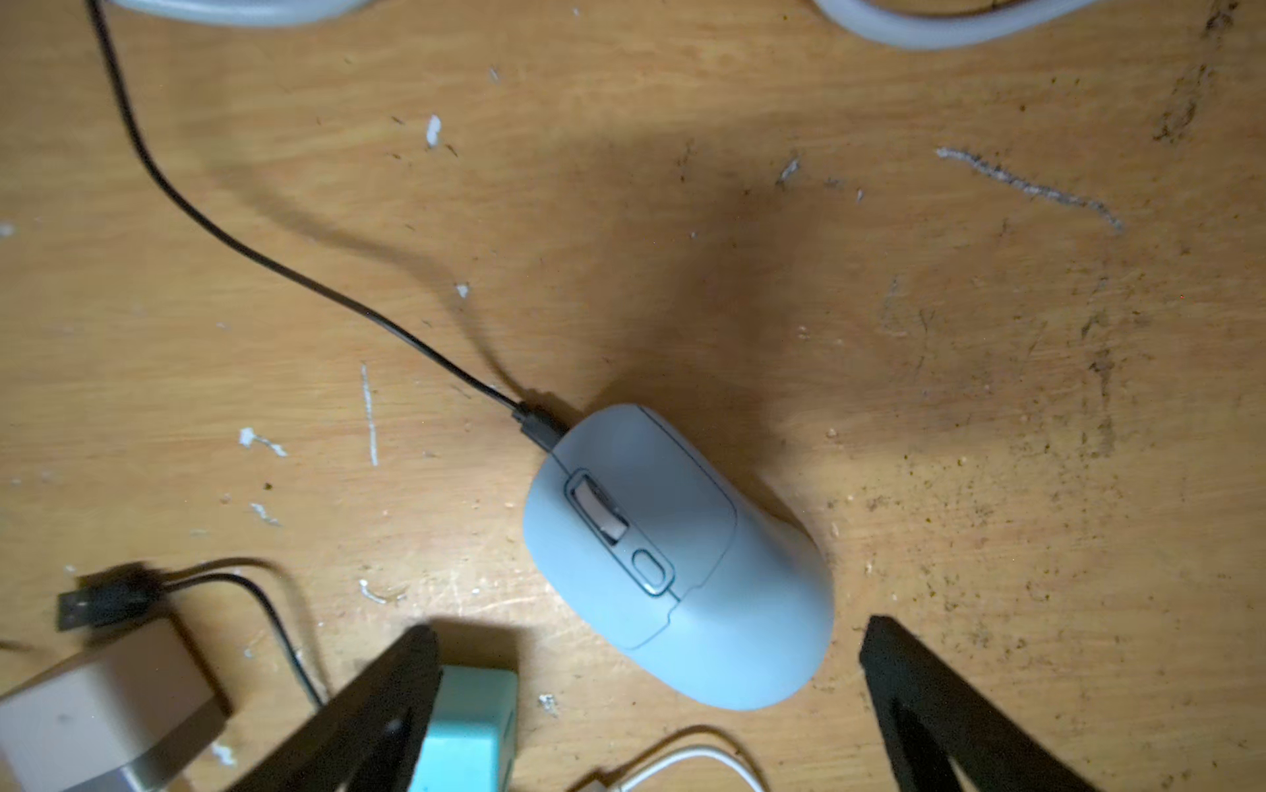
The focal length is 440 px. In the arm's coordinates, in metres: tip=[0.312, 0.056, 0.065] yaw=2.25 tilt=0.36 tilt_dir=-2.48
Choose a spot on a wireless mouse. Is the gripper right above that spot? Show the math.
Wireless mouse: pixel (696, 581)
Going straight down, the gripper lands at: (642, 582)
Error right in the image ≈ 0.015 m
Error up in the image ≈ 0.001 m
Image right, in the arm's axes = (cos(yaw), sin(yaw)) = (cos(2.25), sin(2.25)) = (-0.628, 0.778)
Image up, in the arm's axes = (-sin(yaw), cos(yaw)) = (-0.778, -0.628)
Move = error right · image right + error up · image up = 0.015 · (-0.628, 0.778) + 0.001 · (-0.778, -0.628) = (-0.010, 0.011) m
Goal = tip + move = (0.312, 0.056) + (-0.010, 0.011) = (0.302, 0.067) m
Distance to move = √((-0.010)² + 0.011²) = 0.015 m
Lined up (within 0.02 m)? 0.015 < 0.02, so yes
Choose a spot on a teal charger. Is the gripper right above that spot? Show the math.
Teal charger: pixel (468, 746)
Going straight down, the gripper lands at: (642, 582)
Error right in the image ≈ -0.051 m
Error up in the image ≈ -0.052 m
Image right, in the arm's axes = (cos(yaw), sin(yaw)) = (cos(2.25), sin(2.25)) = (-0.628, 0.778)
Image up, in the arm's axes = (-sin(yaw), cos(yaw)) = (-0.778, -0.628)
Move = error right · image right + error up · image up = -0.051 · (-0.628, 0.778) + (-0.052) · (-0.778, -0.628) = (0.072, -0.007) m
Goal = tip + move = (0.312, 0.056) + (0.072, -0.007) = (0.384, 0.049) m
Distance to move = √(0.072² + (-0.007)²) = 0.072 m
Lined up (within 0.02 m)? 0.072 ≥ 0.02, so no
